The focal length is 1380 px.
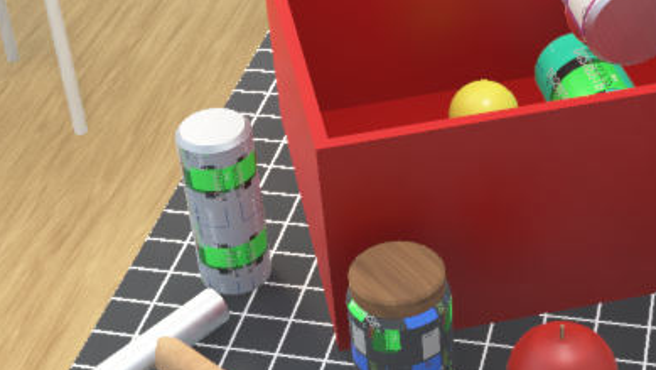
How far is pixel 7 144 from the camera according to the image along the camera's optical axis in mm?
2884

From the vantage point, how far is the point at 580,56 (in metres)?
1.098

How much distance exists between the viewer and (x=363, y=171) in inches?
34.16

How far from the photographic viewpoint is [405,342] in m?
0.856

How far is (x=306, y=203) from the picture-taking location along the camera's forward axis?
1044 millimetres

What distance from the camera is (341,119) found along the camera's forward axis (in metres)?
1.175

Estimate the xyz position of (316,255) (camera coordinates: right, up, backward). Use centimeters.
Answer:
(-0.9, -5.3, -102.9)

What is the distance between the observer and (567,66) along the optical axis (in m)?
1.097

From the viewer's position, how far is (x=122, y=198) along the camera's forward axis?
106.10 inches

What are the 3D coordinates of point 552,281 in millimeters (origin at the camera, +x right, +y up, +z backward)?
(154, -66, -948)

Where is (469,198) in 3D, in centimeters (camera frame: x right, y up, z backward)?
(9.2, -0.9, -89.4)

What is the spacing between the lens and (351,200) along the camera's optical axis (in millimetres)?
879
